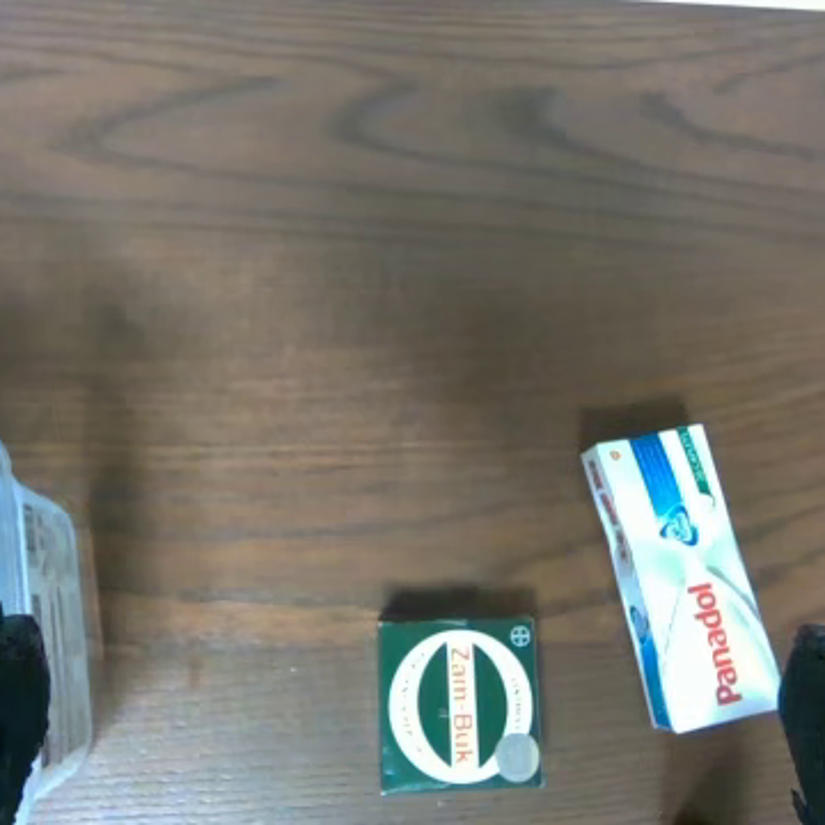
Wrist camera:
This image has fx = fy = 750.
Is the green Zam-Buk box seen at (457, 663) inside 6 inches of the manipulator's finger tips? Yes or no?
No.
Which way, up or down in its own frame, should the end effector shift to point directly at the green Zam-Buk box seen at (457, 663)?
Down.
